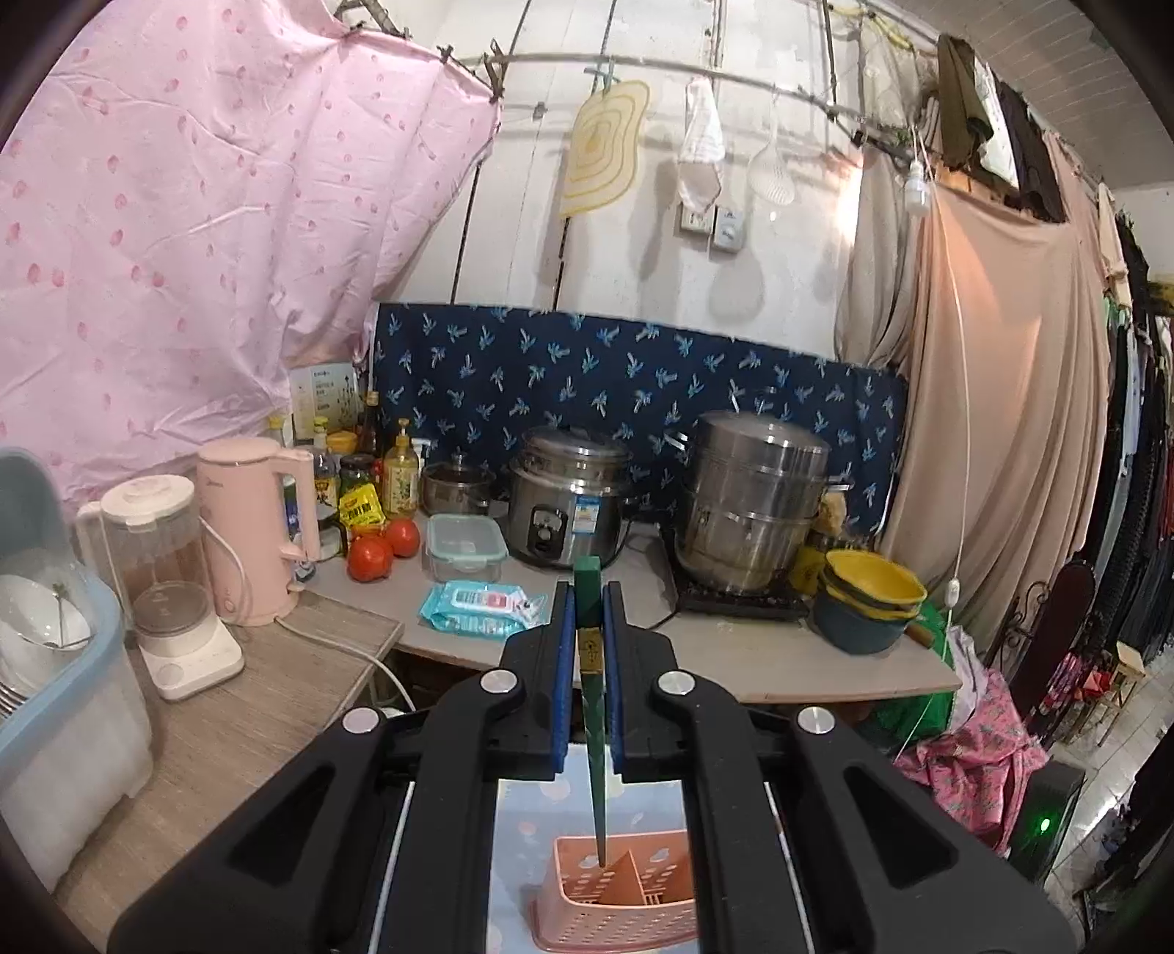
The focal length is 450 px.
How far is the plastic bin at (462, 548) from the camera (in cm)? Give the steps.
Real size ≈ 14.9 cm
Edge pixels: (425, 548), (506, 548)
Size in pixels = 506 - 425 = 81 px
Distance from the camera = focal length * real size / size in pixels = 450 * 14.9 / 81 = 82.8 cm
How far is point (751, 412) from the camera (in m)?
1.078
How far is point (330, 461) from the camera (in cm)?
83.1
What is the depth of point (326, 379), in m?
0.929
